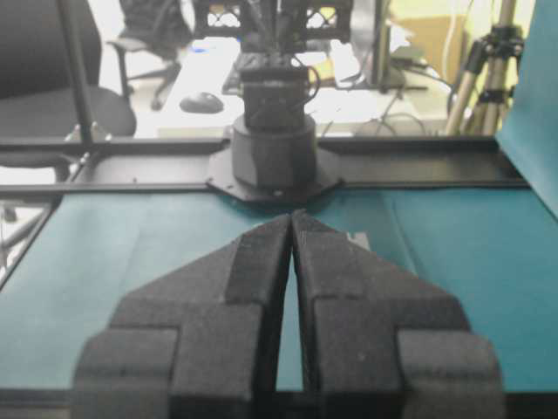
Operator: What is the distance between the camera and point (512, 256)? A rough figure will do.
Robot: Roughly 26 in.
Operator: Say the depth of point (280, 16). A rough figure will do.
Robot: Roughly 25 in.
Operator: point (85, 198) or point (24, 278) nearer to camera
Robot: Point (24, 278).
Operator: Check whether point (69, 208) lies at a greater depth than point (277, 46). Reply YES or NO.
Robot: YES.
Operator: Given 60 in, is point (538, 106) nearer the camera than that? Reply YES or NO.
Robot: YES.
